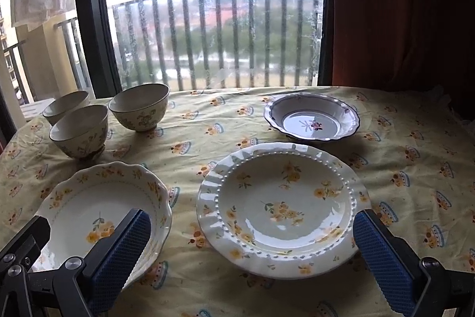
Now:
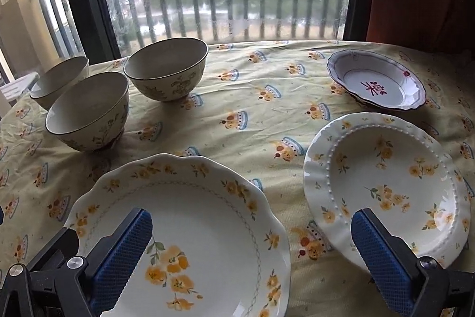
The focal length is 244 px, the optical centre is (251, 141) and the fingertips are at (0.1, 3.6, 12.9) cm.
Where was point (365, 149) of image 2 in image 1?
[271, 172]
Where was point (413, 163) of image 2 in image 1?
[319, 186]
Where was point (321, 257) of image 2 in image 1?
[205, 247]
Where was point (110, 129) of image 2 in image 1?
[90, 143]
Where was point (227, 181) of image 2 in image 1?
[150, 182]
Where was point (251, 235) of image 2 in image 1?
[156, 219]
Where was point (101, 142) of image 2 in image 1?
[84, 151]
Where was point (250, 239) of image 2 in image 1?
[154, 221]
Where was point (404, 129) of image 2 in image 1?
[313, 156]
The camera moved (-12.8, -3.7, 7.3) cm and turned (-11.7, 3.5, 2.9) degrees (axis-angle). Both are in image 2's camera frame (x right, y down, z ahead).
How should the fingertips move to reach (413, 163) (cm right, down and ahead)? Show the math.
Match in image 1: (319, 186)
Lens distortion: too large to triangulate
Depth ≈ 25.4 cm
Right of the camera ≈ 20.0 cm
Down from the camera ≈ 2.7 cm
Offset = (right, down, depth) - fingertips = (20.0, 2.7, 25.4) - (0.1, 3.6, 12.9) = (19.9, -0.9, 12.5) cm
If I closed now, would that point be between the fingertips? no
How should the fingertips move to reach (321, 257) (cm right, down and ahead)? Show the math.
Match in image 1: (205, 247)
Lens distortion: too large to triangulate
Depth ≈ 20.0 cm
Right of the camera ≈ 6.4 cm
Down from the camera ≈ 10.6 cm
Offset = (right, down, depth) - fingertips = (6.4, 10.6, 20.0) - (0.1, 3.6, 12.9) = (6.3, 7.0, 7.1) cm
If I closed now, would that point be between the fingertips? no
